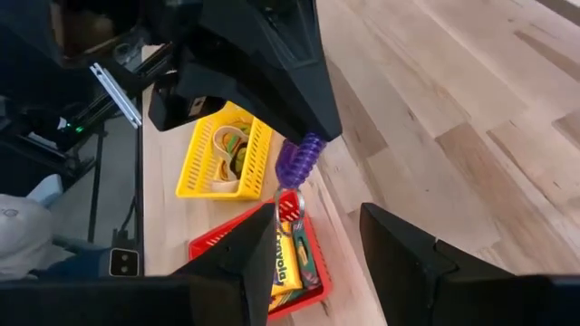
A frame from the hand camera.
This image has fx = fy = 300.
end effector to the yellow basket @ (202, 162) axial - 0.313 m
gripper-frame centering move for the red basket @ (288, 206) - Left 0.020 m / down 0.102 m
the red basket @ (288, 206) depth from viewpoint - 0.326 m
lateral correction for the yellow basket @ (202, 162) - Left
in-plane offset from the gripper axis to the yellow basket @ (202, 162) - Left 0.151 m / down 0.094 m
